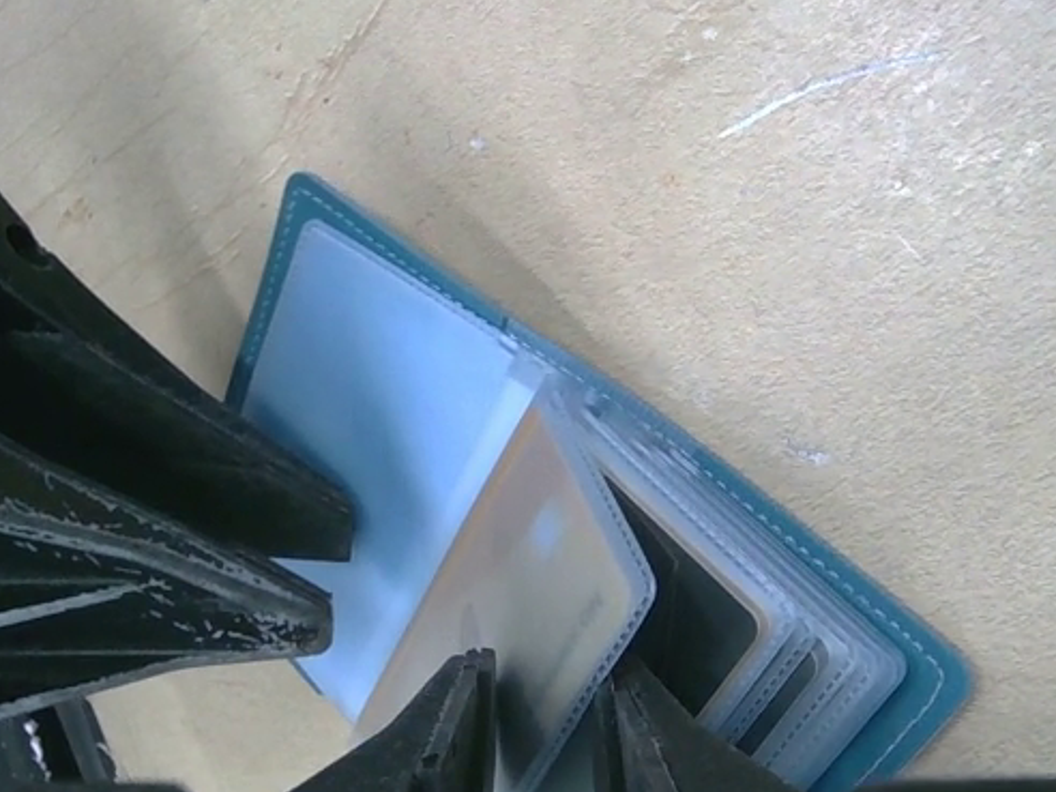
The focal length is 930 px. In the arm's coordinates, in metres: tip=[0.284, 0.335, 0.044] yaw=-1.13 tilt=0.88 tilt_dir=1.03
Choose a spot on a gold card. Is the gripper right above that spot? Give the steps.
Gold card: pixel (533, 567)
Going straight down, the gripper lands at: (542, 699)
Gap right in the image ≈ -0.008 m
Gap up in the image ≈ 0.019 m
Image right, in the arm's axes = (cos(yaw), sin(yaw)) = (cos(-1.13), sin(-1.13)) = (0.427, -0.904)
Image up, in the arm's axes = (-sin(yaw), cos(yaw)) = (0.904, 0.427)
Move = gap right × image right + gap up × image up = -0.008 × (0.427, -0.904) + 0.019 × (0.904, 0.427) = (0.014, 0.015) m
New position = tip + move = (0.284, 0.335) + (0.014, 0.015) = (0.298, 0.350) m
Length of the move = √(0.014² + 0.015²) = 0.021 m
Lined up (within 0.02 m)? 0.021 ≥ 0.02, so no
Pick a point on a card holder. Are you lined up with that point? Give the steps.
Card holder: pixel (900, 664)
Going straight down, the gripper lands at: (542, 699)
Gap right in the image ≈ 0.047 m
Gap up in the image ≈ 0.006 m
Image right, in the arm's axes = (cos(yaw), sin(yaw)) = (cos(-1.13), sin(-1.13)) = (0.427, -0.904)
Image up, in the arm's axes = (-sin(yaw), cos(yaw)) = (0.904, 0.427)
Move = gap right × image right + gap up × image up = 0.047 × (0.427, -0.904) + 0.006 × (0.904, 0.427) = (0.025, -0.040) m
New position = tip + move = (0.284, 0.335) + (0.025, -0.040) = (0.309, 0.295) m
Length of the move = √(0.025² + (-0.040)²) = 0.047 m
Lined up (within 0.02 m)? 0.047 ≥ 0.02, so no
